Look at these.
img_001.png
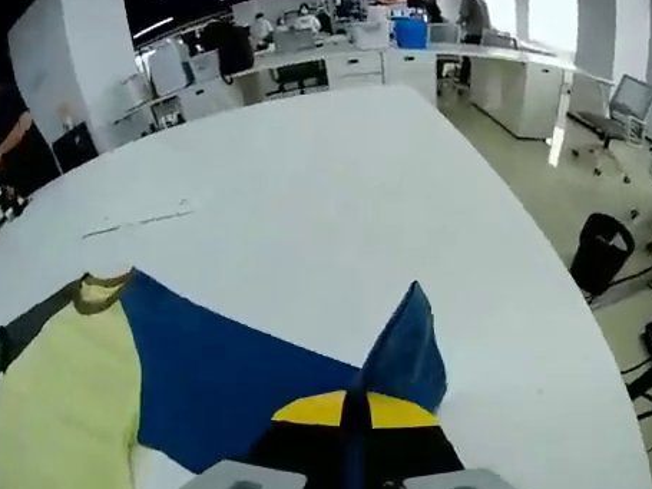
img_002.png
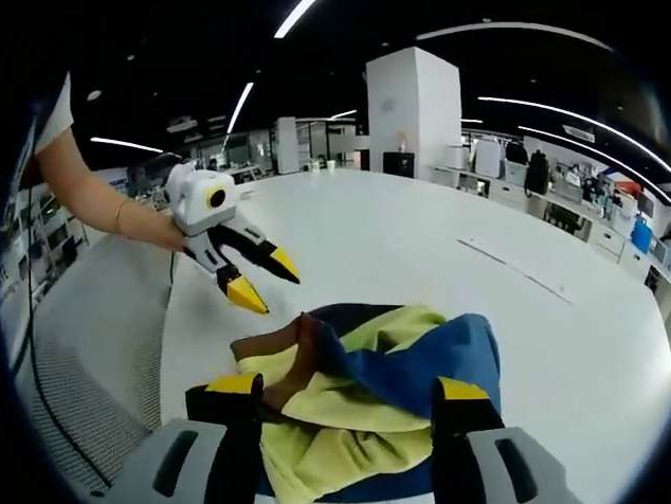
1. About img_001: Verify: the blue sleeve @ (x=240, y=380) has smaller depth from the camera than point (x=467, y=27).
Yes
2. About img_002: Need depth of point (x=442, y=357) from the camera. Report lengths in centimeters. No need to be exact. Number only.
13
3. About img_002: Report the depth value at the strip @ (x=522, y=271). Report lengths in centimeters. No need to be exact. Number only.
32
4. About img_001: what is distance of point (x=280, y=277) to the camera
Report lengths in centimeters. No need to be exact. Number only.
29
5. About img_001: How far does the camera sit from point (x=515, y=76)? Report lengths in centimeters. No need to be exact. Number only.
193
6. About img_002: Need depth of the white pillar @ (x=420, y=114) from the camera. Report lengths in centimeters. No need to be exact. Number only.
221
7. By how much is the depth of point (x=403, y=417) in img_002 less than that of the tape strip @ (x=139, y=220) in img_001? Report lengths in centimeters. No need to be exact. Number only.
32
